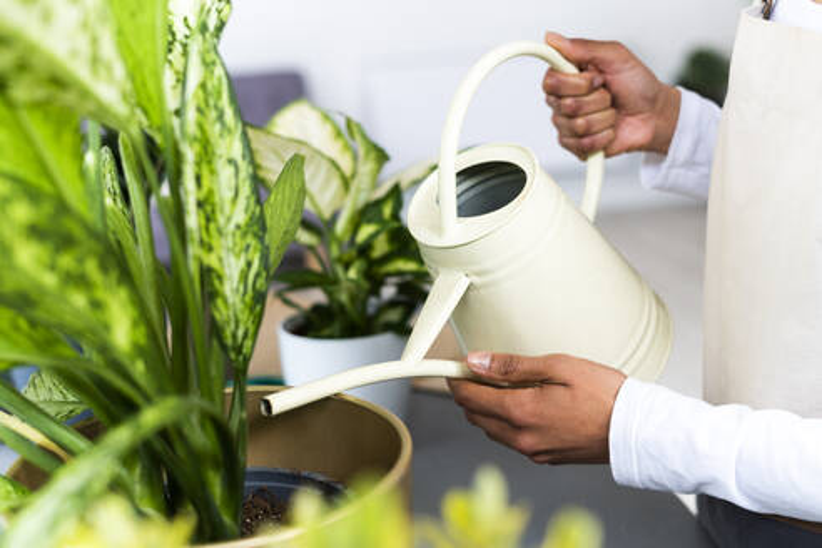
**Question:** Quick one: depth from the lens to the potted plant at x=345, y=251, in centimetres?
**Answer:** I'd say 143.4 cm.

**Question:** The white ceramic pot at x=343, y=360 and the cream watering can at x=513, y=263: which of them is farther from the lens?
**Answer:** I think the white ceramic pot.

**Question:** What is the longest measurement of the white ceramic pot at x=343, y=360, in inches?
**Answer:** Approximately 5.6 in.

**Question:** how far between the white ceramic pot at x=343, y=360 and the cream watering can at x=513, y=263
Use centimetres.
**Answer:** Roughly 30.8 cm.

